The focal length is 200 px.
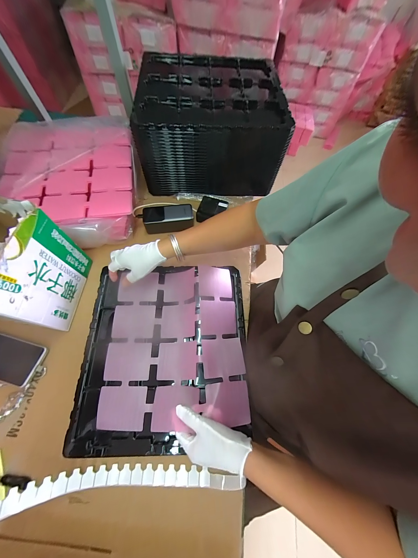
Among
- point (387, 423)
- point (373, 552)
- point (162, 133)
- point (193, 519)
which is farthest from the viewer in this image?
point (162, 133)

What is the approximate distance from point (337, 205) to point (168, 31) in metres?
2.209

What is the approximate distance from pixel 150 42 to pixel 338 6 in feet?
4.482

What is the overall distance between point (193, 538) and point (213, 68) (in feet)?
3.601

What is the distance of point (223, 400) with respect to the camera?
1.244 ft

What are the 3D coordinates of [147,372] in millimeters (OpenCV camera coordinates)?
(-125, 190, 417)

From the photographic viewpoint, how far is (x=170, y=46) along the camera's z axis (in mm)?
1662

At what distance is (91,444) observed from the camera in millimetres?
367

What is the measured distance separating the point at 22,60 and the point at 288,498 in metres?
2.841

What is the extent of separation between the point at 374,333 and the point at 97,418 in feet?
1.521

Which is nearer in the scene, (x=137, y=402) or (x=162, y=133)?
(x=137, y=402)

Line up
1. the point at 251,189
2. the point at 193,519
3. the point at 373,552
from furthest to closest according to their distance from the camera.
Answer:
1. the point at 251,189
2. the point at 193,519
3. the point at 373,552

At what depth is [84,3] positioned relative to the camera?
1.131 meters

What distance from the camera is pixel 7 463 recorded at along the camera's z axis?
361 millimetres

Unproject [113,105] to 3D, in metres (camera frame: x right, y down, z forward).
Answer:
(-0.763, -1.380, 1.628)

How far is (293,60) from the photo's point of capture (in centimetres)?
180.2

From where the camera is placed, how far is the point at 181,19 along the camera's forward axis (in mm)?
1392

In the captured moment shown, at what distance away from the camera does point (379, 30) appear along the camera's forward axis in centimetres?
151.0

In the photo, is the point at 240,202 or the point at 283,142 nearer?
the point at 283,142

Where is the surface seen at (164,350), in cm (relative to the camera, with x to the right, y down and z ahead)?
(-9.5, 15.2, 43.7)

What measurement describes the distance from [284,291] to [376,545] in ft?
1.066

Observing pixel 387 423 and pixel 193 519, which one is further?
pixel 193 519

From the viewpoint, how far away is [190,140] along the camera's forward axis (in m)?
0.478
